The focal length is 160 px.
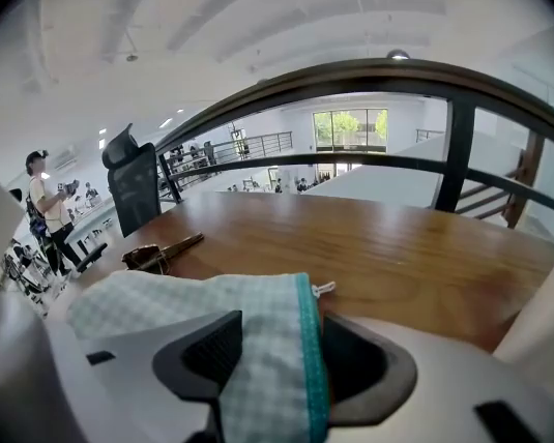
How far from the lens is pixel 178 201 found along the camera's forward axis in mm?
1066

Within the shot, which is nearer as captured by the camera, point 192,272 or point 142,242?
point 192,272

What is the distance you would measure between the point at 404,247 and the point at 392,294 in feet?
0.252

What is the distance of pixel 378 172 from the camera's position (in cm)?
158.6

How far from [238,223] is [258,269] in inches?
5.09

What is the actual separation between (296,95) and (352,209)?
33.0 cm

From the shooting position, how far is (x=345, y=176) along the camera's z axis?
1.874m

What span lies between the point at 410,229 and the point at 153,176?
0.942 m

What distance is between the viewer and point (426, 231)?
0.584ft

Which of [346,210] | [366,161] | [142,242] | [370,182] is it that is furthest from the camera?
[370,182]

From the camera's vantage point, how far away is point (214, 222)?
30.6 centimetres

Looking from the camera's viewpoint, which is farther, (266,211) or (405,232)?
(266,211)

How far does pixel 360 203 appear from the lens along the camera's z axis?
0.888 feet

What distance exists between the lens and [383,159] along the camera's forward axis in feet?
1.094

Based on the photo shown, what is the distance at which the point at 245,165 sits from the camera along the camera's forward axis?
1.916 ft

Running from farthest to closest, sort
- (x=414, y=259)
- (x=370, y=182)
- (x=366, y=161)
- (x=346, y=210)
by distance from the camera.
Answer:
(x=370, y=182) → (x=366, y=161) → (x=346, y=210) → (x=414, y=259)

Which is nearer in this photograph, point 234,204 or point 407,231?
point 407,231

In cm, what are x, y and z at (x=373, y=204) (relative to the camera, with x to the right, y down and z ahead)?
(17.8, -3.4, 26.2)

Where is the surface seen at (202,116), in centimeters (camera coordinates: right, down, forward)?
(-28.9, -41.3, 52.1)

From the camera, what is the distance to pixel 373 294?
12.1 centimetres

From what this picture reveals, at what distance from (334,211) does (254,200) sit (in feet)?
0.629

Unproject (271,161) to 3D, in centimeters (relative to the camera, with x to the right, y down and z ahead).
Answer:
(-1.8, -20.2, 51.7)

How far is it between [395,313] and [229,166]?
2.261 feet
